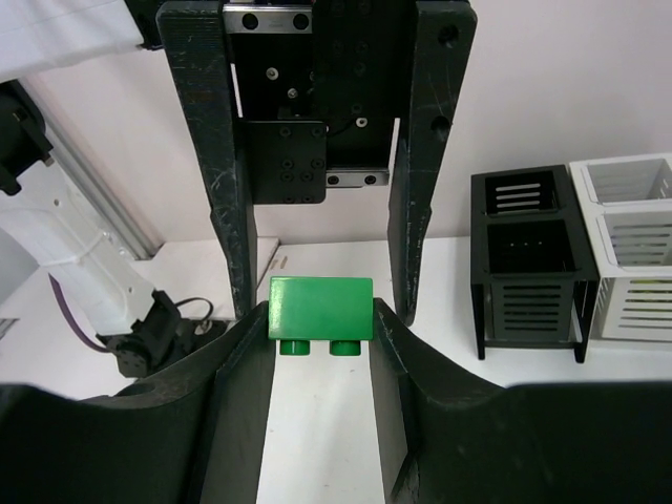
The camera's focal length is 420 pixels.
Work out which of point (60,16) and point (290,164) is closer to the camera. Answer: point (290,164)
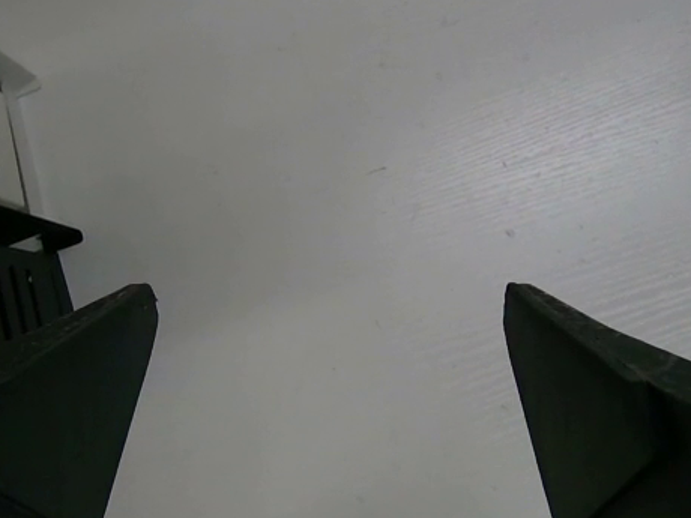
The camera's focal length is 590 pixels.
Work out which of point (640,93) and point (553,458) is closer to the camera. Answer: point (553,458)
